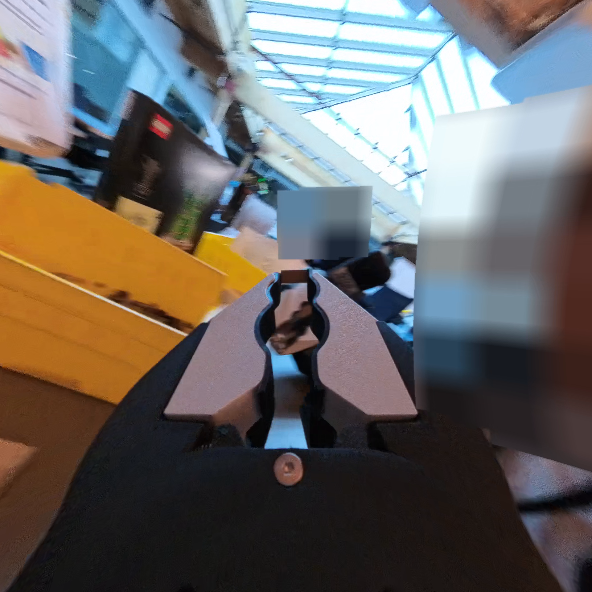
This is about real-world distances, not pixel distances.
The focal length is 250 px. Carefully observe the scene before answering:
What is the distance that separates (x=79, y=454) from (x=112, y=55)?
6786mm

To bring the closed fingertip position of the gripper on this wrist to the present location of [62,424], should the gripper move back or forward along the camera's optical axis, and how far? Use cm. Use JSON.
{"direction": "forward", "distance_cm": 3.8}

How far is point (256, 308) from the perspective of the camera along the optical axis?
0.337 feet

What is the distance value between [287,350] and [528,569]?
200 millimetres

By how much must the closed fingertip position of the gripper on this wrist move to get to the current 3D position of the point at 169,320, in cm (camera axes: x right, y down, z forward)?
(-18.0, 4.9, 20.2)

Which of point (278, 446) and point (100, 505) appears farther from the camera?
point (278, 446)

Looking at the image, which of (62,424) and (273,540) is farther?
(62,424)

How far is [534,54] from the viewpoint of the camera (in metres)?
1.496

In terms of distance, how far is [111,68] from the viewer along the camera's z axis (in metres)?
4.476

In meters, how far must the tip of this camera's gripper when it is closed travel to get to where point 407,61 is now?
6.622

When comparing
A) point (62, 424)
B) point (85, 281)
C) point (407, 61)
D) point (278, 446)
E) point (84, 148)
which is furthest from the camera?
point (407, 61)

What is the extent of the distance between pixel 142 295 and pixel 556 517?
0.553 m

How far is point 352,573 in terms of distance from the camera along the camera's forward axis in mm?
38

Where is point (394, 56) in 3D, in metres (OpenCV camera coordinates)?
(1.851, -4.478, 4.651)

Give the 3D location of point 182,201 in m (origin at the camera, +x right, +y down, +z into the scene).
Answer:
(-0.210, -0.175, 0.461)

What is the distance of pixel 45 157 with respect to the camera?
0.322 metres

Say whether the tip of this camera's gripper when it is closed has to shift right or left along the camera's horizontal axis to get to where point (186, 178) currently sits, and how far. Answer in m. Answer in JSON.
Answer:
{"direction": "left", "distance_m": 0.193}

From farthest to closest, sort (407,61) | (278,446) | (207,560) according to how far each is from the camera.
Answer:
(407,61) > (278,446) > (207,560)

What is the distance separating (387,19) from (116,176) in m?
5.643

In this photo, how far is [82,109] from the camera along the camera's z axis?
250.6cm

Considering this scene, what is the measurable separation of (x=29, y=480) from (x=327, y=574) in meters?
0.220

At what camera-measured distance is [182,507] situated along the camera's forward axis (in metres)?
0.045

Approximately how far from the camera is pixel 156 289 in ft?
1.246

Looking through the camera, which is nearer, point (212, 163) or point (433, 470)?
point (433, 470)

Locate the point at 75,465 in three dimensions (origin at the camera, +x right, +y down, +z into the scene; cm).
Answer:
(-15.5, 11.9, 17.4)

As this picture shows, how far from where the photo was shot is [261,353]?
0.081 meters

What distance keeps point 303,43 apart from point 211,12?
6.422 feet
